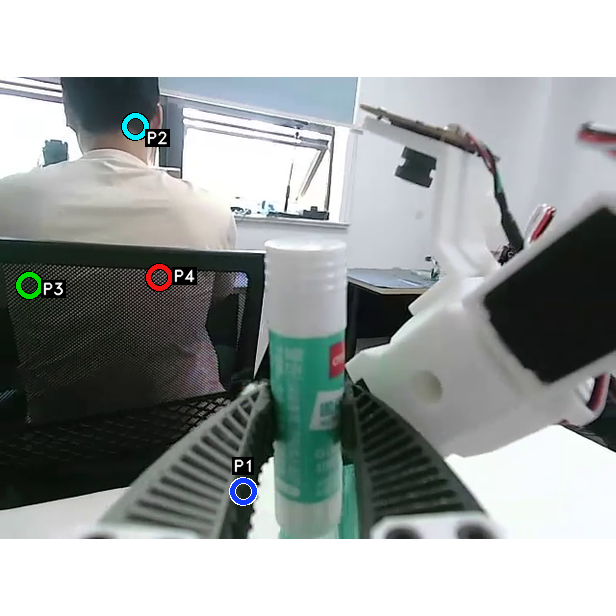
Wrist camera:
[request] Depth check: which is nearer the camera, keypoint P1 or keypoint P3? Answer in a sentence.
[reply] From the camera's viewpoint, the closer of keypoint P1 and keypoint P3 is keypoint P1.
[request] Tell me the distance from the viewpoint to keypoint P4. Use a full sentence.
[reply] The distance between the camera and keypoint P4 comes out to 62.7 cm.
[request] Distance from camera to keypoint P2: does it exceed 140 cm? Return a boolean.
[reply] False
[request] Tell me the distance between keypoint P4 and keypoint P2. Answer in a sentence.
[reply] Keypoint P2 lies at a distance from keypoint P4 of about 29.1 cm.
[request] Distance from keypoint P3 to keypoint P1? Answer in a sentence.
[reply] A straight line from keypoint P1 to keypoint P3 would be 59.7 cm long.
